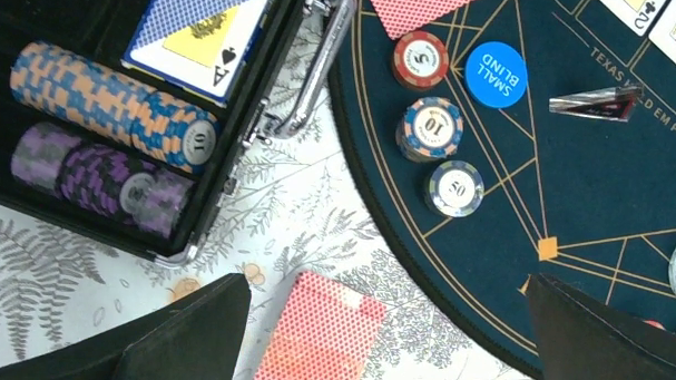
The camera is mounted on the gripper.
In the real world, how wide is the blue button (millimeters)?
50
